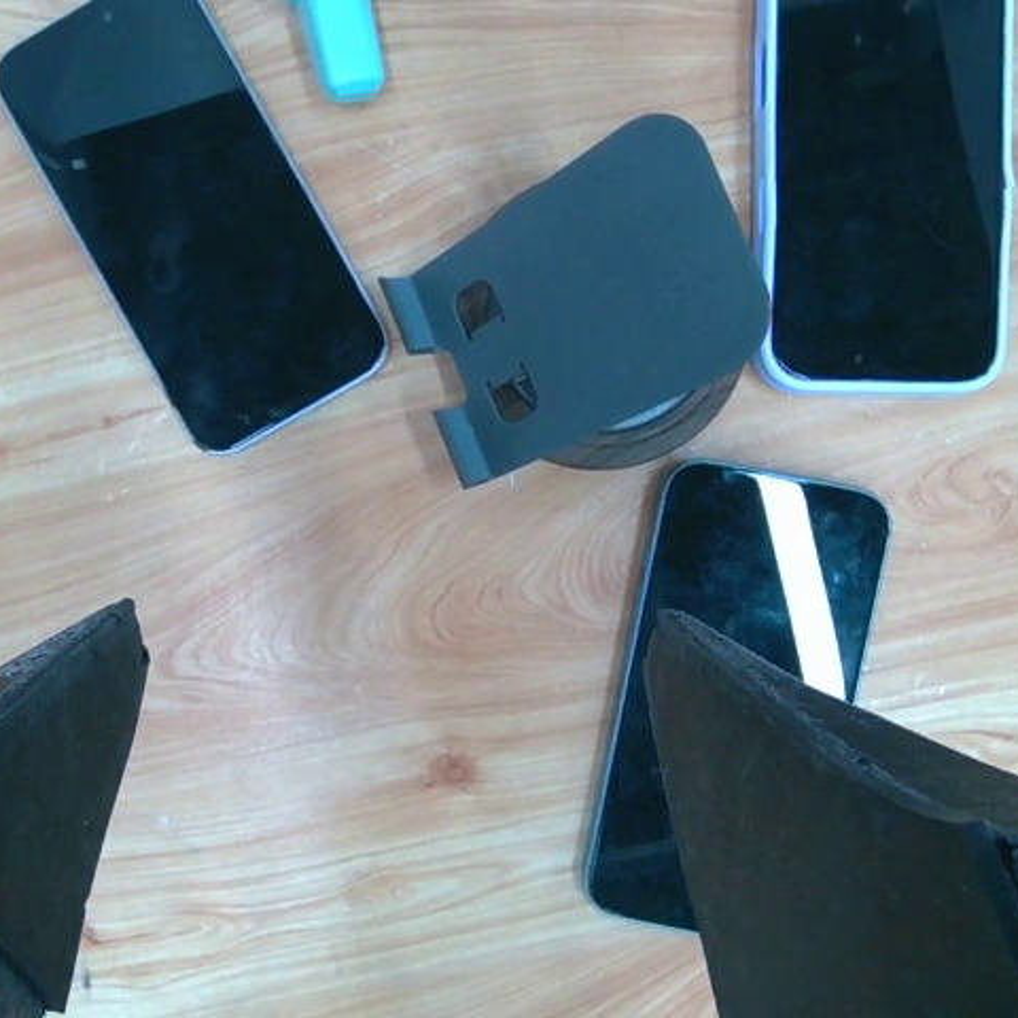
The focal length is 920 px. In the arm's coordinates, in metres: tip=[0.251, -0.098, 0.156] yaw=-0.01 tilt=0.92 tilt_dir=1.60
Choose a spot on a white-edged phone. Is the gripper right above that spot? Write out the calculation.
White-edged phone: at (883, 73)
Where the gripper would land: (418, 587)
Offset right in the image ≈ 0.141 m
Offset up in the image ≈ 0.160 m
Image right, in the arm's axes = (cos(yaw), sin(yaw)) = (cos(-0.01), sin(-0.01)) = (1.000, -0.010)
Image up, in the arm's axes = (-sin(yaw), cos(yaw)) = (0.010, 1.000)
Move = offset right × image right + offset up × image up = 0.141 × (1.000, -0.010) + 0.160 × (0.010, 1.000) = (0.143, 0.159) m
Target = tip + move = (0.251, -0.098) + (0.143, 0.159) = (0.394, 0.061) m
Length of the move = √(0.143² + 0.159²) = 0.214 m
Lined up (within 0.02 m)? 0.214 ≥ 0.02, so no
